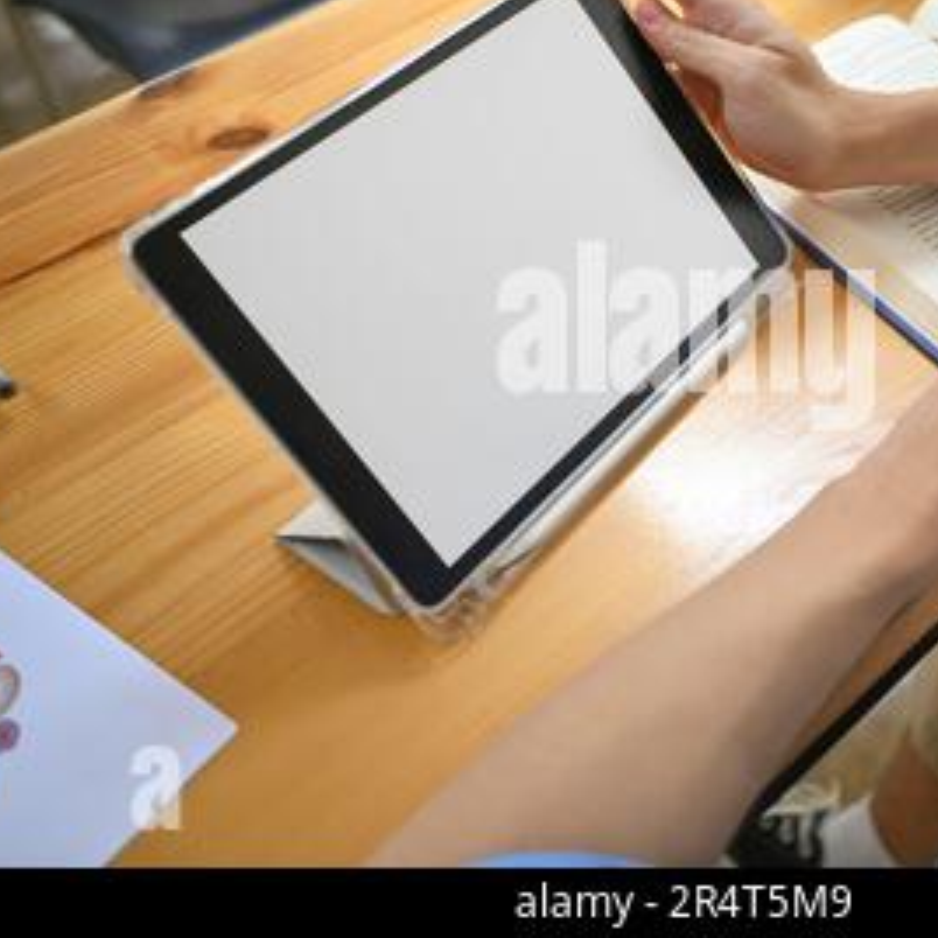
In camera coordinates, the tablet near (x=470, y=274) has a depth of 68.7cm.
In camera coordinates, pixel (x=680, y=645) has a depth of 62.6cm.
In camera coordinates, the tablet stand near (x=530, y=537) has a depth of 69.1cm.
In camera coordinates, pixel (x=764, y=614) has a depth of 63.2cm.
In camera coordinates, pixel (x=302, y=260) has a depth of 63.4cm.
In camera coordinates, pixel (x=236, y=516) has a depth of 70.9cm.
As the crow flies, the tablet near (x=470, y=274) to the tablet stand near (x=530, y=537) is 11.7cm.
